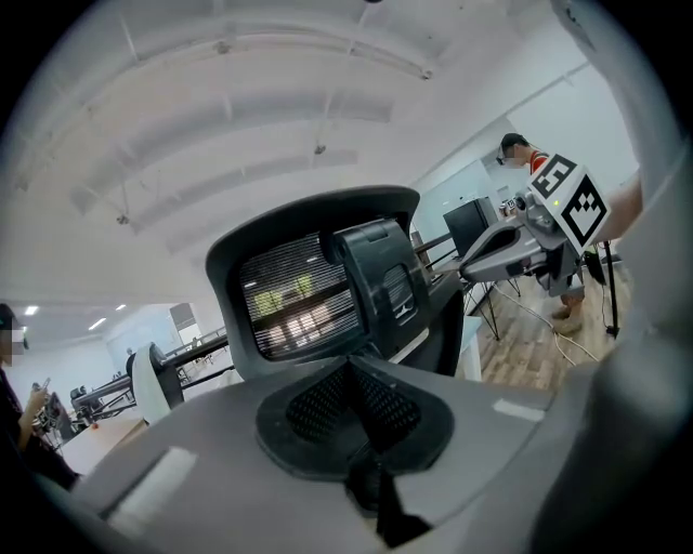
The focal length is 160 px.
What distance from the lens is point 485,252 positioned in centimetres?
19.0

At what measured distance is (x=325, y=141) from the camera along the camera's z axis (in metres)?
2.704

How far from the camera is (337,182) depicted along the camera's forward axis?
13.337ft

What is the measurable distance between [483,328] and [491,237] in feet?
5.998

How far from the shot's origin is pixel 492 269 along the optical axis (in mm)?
152

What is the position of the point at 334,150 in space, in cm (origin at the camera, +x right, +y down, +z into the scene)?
(-27.1, -272.7, 302.6)

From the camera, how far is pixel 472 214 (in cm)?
118.8

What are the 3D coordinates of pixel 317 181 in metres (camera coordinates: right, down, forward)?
(-0.725, -2.408, 3.749)

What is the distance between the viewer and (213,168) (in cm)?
209.0

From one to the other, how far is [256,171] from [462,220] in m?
3.579

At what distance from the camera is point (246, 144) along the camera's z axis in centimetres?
206.1

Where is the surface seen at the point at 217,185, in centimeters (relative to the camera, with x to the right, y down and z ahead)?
(-251.3, -177.1, 243.9)

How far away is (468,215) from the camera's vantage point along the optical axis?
122.7cm

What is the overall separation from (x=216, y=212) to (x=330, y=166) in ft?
9.364

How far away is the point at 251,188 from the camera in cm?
301.7
